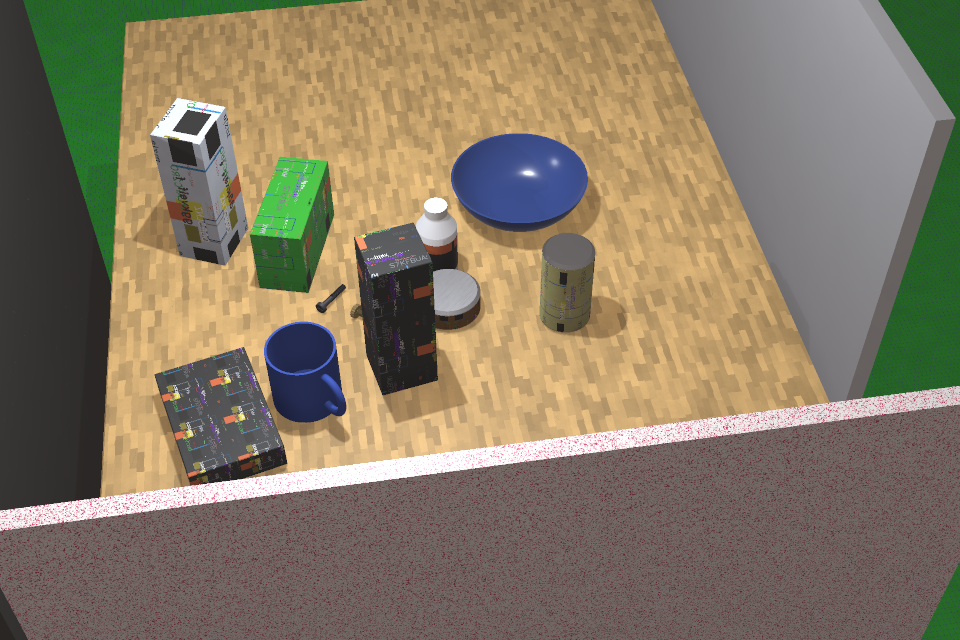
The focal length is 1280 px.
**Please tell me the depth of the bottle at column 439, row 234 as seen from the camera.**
1.65 meters

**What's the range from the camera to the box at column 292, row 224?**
1.65 meters

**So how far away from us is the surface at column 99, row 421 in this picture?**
2.30 meters

